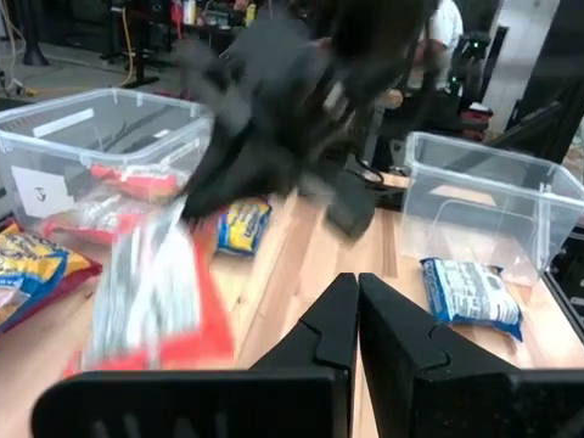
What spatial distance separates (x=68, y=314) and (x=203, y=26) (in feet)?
16.70

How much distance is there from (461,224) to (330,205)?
38.2 cm

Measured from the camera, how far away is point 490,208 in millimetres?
536

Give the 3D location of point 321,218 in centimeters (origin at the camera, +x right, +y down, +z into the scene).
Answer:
(5.3, -0.1, 68.9)

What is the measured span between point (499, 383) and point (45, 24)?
6.88m

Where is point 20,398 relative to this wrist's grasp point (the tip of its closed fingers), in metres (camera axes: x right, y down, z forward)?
(-0.242, 0.128, 0.230)

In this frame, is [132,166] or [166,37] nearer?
[132,166]

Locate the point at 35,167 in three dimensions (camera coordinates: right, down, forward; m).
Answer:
(-0.279, -0.056, 0.448)

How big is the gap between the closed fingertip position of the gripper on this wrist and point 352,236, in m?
0.15

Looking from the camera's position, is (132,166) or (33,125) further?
(33,125)

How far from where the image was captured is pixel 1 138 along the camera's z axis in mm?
432

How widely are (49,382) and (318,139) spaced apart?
0.31 meters

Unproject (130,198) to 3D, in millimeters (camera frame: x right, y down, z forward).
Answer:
(-188, -23, 476)

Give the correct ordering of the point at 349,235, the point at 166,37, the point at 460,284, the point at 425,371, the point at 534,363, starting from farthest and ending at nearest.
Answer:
the point at 166,37
the point at 460,284
the point at 534,363
the point at 349,235
the point at 425,371

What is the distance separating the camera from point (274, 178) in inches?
10.30

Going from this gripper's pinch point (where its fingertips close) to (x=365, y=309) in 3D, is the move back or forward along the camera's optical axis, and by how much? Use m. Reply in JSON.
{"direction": "back", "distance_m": 0.022}

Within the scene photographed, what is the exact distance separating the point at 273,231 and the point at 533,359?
0.40 metres

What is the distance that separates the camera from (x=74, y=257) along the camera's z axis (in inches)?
17.67

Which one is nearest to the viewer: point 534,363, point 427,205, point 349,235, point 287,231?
point 349,235

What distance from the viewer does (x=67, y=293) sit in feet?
1.48

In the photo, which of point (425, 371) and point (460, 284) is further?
point (460, 284)

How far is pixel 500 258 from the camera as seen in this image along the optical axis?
0.57 m

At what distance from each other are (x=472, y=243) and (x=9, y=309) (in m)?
0.56

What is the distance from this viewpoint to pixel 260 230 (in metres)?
0.60

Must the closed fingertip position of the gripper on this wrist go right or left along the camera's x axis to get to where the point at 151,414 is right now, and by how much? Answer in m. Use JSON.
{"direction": "left", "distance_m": 0.031}

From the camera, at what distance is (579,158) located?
138.55 inches

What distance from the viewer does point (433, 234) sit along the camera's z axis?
585mm
